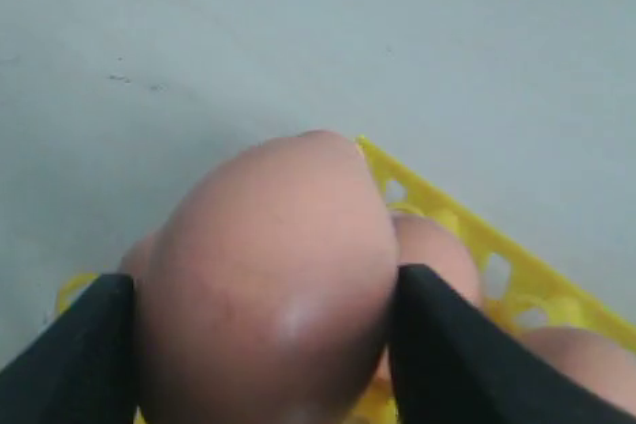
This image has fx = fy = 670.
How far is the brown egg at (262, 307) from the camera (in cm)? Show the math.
Physical span: about 4.2 cm
Edge pixels: (137, 307), (387, 307)
Span in the image = 387 - 137 = 250 px
Depth = focal length * physical span / span in the image = 670 * 4.2 / 250 = 11.3 cm
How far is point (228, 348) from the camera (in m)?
0.101
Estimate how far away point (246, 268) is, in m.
0.104
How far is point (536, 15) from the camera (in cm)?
37.4
